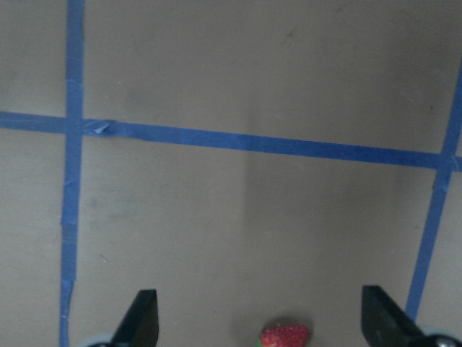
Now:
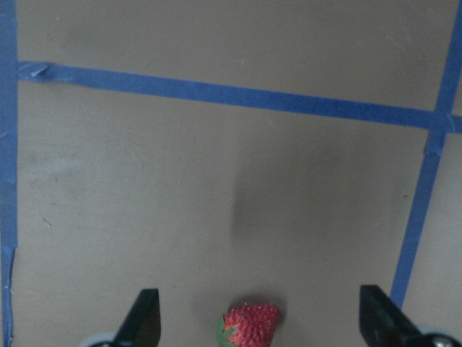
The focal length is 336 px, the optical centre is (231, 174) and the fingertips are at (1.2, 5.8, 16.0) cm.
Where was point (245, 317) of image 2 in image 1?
[280, 338]
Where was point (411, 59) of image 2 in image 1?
[421, 111]
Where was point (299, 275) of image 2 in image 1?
[325, 298]
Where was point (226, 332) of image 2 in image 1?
out of view
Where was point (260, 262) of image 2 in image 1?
[291, 287]
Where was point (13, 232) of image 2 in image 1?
[72, 267]
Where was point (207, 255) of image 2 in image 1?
[244, 283]
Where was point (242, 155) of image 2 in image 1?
[276, 195]
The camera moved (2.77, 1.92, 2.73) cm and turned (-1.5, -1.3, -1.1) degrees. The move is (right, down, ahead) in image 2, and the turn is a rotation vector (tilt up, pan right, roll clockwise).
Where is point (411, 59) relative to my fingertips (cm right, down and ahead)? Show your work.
Same point in image 1: (421, 111)
Lens distortion: small
Corrected for the turn = (421, 111) rotated by (1.5, 1.3, 1.1) degrees = (434, 105)
Parallax in y = 105 - 59 = 46 px
Pixels from centre = 105 - 174 = -69 px
Depth = (focal length × move down - pixels from centre × move ahead) / parallax = (336 × 1.92 - (-69) × 2.73) / 46 = (645.12 - (-188.37)) / 46 = 833.49 / 46 = 18.1 cm
Right of the camera = (x - centre x) × depth / focal length = (411 - 231) × 18.1 / 336 = 9.7 cm
Down from the camera = (y - centre y) × depth / focal length = (59 - 174) × 18.1 / 336 = -6.2 cm
From the fingertips = (right, down, depth) - fingertips = (9.7, -6.2, 18.1) - (1.2, 5.8, 16.0) = (8.5, -12.0, 2.1) cm
If I closed now, would that point be between the fingertips? no
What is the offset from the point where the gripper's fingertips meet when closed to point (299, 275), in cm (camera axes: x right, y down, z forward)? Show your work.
Same point in image 1: (325, 298)
Lens distortion: small
Corrected for the turn = (325, 298) rotated by (1.5, 1.3, 1.1) degrees = (330, 291)
Parallax in x = 330 - 299 = 31 px
Pixels from centre = 330 - 231 = 99 px
Depth = (focal length × move right - pixels from centre × move ahead) / parallax = (336 × 2.77 - 99 × 2.73) / 31 = (930.72 - 270.27) / 31 = 660.45 / 31 = 21.3 cm
Right of the camera = (x - centre x) × depth / focal length = (299 - 231) × 21.3 / 336 = 4.3 cm
Down from the camera = (y - centre y) × depth / focal length = (275 - 174) × 21.3 / 336 = 6.4 cm
From the fingertips = (right, down, depth) - fingertips = (4.3, 6.4, 21.3) - (1.2, 5.8, 16.0) = (3.1, 0.6, 5.3) cm
If I closed now, would that point be between the fingertips? no
